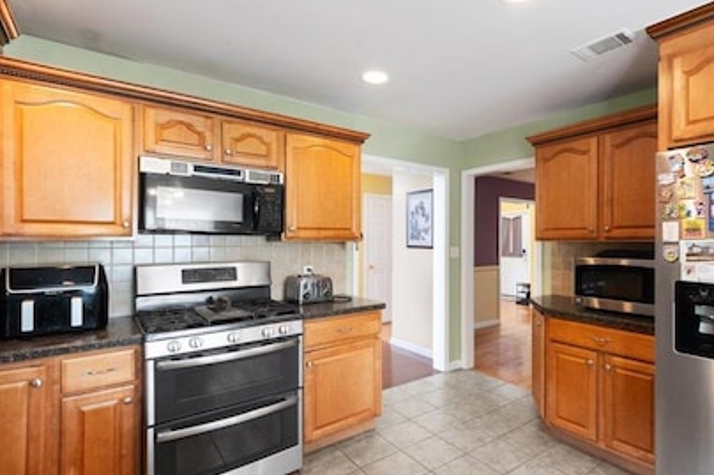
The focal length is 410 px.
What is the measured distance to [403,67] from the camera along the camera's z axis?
2594mm

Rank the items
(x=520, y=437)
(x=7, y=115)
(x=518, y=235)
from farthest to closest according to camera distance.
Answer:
(x=518, y=235) > (x=520, y=437) > (x=7, y=115)

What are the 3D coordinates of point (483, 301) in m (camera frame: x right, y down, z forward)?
(1.99, 0.97, 6.07)

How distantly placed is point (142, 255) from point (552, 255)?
306 centimetres

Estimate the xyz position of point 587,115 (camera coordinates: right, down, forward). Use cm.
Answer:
(191, -100, 309)

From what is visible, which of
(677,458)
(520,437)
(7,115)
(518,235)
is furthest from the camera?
(518,235)

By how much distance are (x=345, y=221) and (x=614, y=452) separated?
229 centimetres

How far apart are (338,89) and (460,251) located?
2.10m

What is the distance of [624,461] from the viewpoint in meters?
2.24

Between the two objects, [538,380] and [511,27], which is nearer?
[511,27]

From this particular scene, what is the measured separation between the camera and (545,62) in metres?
2.35

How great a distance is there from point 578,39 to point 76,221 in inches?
109

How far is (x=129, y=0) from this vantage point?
2.08 metres

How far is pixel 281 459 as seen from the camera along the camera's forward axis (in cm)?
247

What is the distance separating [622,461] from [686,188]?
170 centimetres

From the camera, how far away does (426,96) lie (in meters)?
3.07

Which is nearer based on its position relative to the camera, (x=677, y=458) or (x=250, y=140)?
(x=677, y=458)

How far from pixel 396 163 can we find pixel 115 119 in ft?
7.26

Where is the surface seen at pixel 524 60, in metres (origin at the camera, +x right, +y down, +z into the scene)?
(1.04, -1.08, 2.35)

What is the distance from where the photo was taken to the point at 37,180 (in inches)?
89.4

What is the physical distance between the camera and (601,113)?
297 centimetres

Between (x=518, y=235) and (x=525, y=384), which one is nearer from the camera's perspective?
(x=525, y=384)

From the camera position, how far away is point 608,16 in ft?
5.92
